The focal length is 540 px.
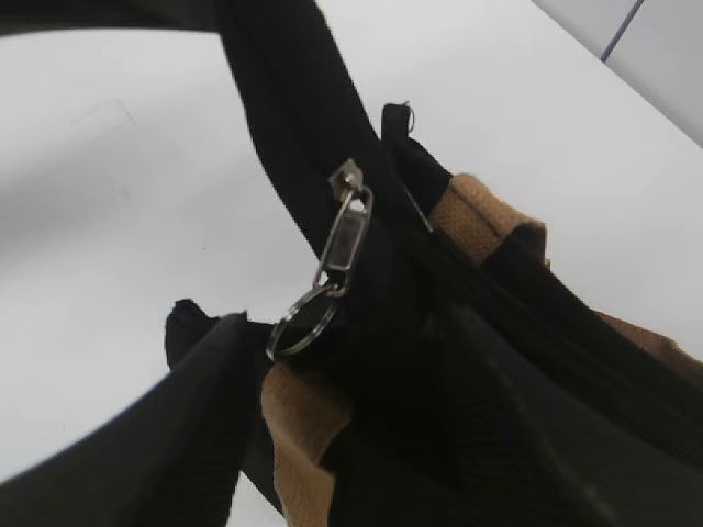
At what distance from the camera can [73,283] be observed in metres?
0.359

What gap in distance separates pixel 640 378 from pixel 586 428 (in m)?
0.095

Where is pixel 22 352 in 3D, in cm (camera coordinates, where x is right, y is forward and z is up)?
(-20.8, 34.1, -6.9)

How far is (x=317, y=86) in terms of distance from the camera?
11.0cm

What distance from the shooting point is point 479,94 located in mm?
424

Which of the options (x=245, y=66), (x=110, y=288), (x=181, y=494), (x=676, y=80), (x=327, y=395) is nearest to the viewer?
(x=181, y=494)

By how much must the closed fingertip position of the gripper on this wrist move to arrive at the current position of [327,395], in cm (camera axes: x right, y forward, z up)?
(-0.6, 3.0, -1.7)

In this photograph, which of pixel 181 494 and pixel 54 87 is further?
pixel 54 87

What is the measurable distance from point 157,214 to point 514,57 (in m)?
0.304

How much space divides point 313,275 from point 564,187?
0.627ft

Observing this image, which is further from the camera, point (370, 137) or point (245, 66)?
point (370, 137)

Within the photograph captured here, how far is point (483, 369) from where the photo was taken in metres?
0.092

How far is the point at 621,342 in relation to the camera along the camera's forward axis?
0.159 meters

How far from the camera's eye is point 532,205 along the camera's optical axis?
15.13 inches

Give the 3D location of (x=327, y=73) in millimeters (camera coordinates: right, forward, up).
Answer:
(-5, 111, 35)

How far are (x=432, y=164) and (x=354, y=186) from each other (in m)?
0.065

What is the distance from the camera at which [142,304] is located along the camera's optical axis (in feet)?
1.160

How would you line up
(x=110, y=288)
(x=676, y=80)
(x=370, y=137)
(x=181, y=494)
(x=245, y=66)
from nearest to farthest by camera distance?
(x=181, y=494) → (x=245, y=66) → (x=370, y=137) → (x=110, y=288) → (x=676, y=80)

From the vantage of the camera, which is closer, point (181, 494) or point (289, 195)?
point (181, 494)

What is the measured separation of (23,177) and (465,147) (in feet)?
1.057

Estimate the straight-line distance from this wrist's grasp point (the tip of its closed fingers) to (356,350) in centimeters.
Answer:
2.7

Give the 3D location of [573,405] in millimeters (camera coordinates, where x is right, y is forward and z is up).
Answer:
(33, 82, -25)

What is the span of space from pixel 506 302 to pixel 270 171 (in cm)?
7.5

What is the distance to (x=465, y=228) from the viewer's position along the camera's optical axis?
0.177 metres

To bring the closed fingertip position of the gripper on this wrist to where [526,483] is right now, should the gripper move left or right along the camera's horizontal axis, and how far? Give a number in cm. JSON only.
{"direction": "right", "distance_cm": 2.4}

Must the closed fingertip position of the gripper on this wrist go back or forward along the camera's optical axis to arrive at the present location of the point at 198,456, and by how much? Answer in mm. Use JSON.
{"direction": "back", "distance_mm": 41}

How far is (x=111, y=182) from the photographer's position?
0.391 metres
